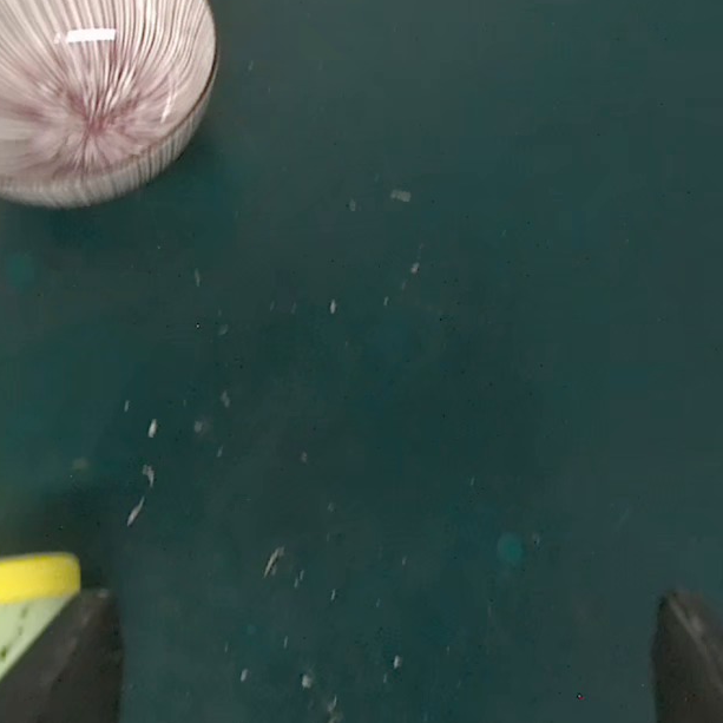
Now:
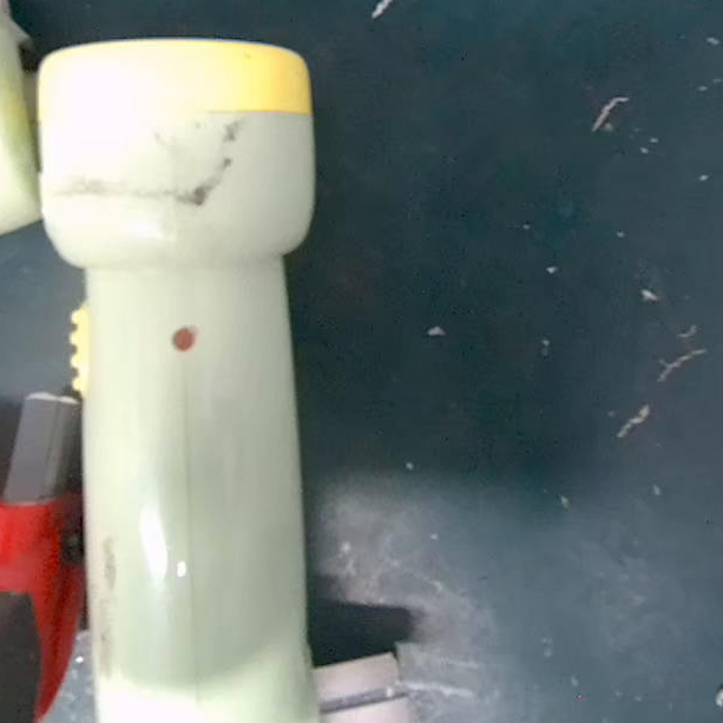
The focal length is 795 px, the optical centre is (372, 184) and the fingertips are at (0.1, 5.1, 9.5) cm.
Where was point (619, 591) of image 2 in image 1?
out of view
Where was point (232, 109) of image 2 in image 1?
[28, 595]
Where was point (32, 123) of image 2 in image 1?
out of view
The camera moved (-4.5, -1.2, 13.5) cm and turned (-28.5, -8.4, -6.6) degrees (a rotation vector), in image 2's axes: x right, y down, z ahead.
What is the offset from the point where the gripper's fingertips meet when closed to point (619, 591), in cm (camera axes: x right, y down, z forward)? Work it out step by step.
Same point in image 1: out of view, so can't triangulate
Depth by eye: about 15.8 cm
Right of the camera: about 4.9 cm
Down from the camera: about 7.6 cm
From the fingertips = (right, down, depth) - fingertips = (4.9, 7.6, 15.8) - (0.1, 5.1, 9.5) = (4.8, 2.5, 6.3) cm
Between the fingers? no
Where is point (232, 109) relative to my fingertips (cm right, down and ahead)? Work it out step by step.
Same point in image 1: (28, 595)
Lens distortion: small
Without the rotation = (28, 595) rotated by (28.5, 8.4, 6.6) degrees = (170, 131)
Disparity in x = 170 - 232 = -62 px
Pixels from centre = 170 - 372 = -202 px
Depth = (focal length * move right - pixels from centre * move ahead) / disparity = (795 * (-4.5) - (-202) * 13.5) / (-62) = (-3577.5 - (-2727)) / (-62) = -850.5 / (-62) = 13.7 cm
Right of the camera = (x - centre x) * depth / focal length = (232 - 372) * 13.7 / 795 = -2.4 cm
Down from the camera = (y - centre y) * depth / focal length = (109 - 184) * 13.7 / 795 = -1.3 cm
From the fingertips = (right, down, depth) - fingertips = (-2.4, -1.3, 13.7) - (0.1, 5.1, 9.5) = (-2.5, -6.4, 4.2) cm
Between the fingers? no
